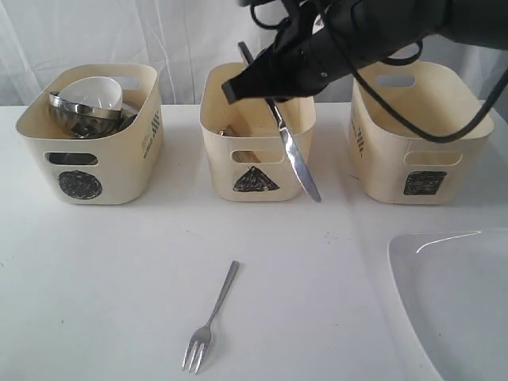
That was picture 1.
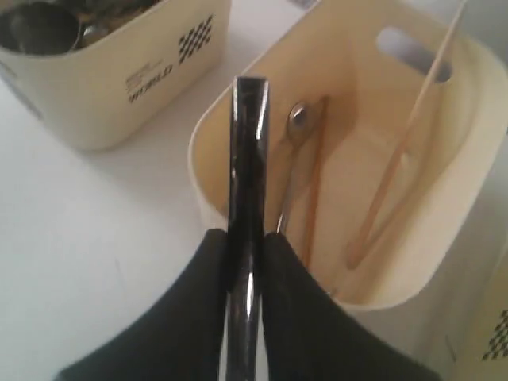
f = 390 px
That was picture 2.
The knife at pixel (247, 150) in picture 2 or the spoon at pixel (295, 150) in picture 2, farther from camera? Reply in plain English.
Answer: Between the knife at pixel (247, 150) in picture 2 and the spoon at pixel (295, 150) in picture 2, the object deeper in the scene is the spoon.
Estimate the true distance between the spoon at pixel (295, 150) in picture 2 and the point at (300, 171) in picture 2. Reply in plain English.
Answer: The estimated distance from the point at (300, 171) in picture 2 to the spoon at pixel (295, 150) in picture 2 is 2.7 centimeters.
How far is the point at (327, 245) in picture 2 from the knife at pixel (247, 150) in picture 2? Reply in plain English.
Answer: The point at (327, 245) in picture 2 and the knife at pixel (247, 150) in picture 2 are 30.3 centimeters apart.
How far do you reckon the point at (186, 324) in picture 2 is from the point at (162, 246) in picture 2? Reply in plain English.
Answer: The 3D distance between the point at (186, 324) in picture 2 and the point at (162, 246) in picture 2 comes to 32.5 centimeters.
